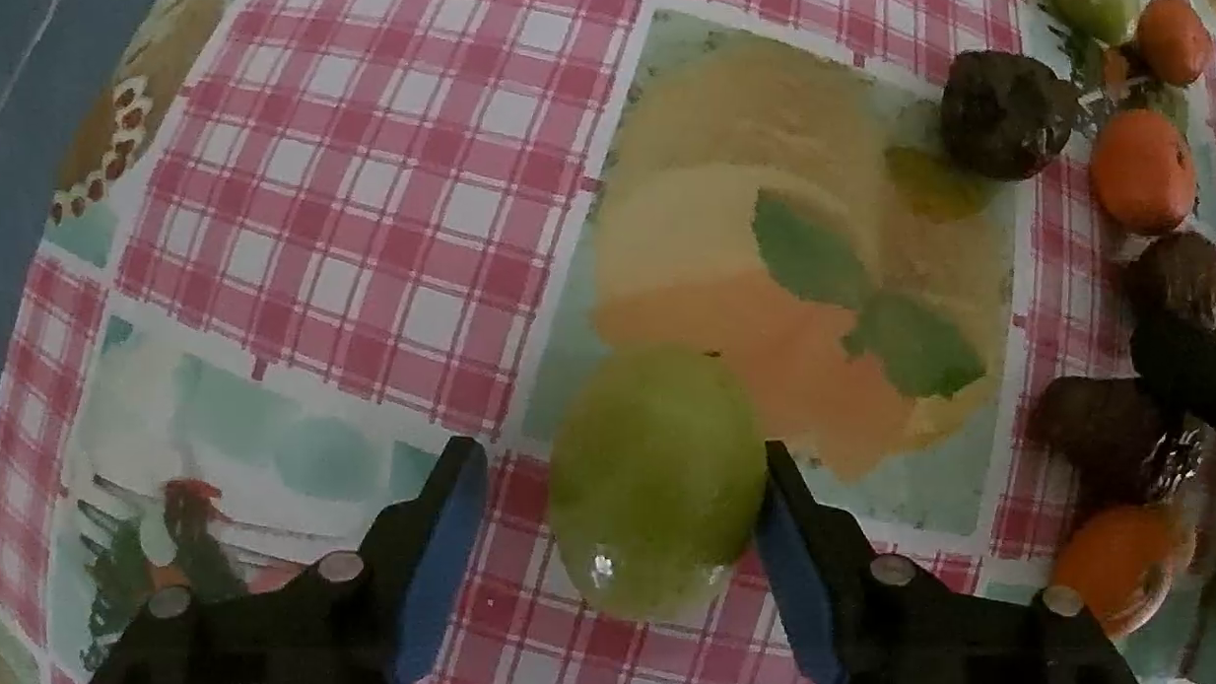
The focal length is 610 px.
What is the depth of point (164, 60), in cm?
14.8
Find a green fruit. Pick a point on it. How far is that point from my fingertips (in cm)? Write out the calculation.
Where the fingertips would meet: at (607, 448), depth ≈ 13.1 cm
Green fruit: at (652, 497), depth ≈ 9.2 cm
Ahead = object depth - fingertip depth = 9.2 - 13.1 = -3.9 cm
Right of the fingertips ≈ 0.7 cm
Down from the fingertips ≈ -0.2 cm
Straight-line distance = sqrt(ahead^2 + right^2 + down^2) = sqrt((-3.9)^2 + 0.7^2 + (-0.2)^2) = 4.0 cm
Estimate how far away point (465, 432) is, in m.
0.127
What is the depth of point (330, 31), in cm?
15.0
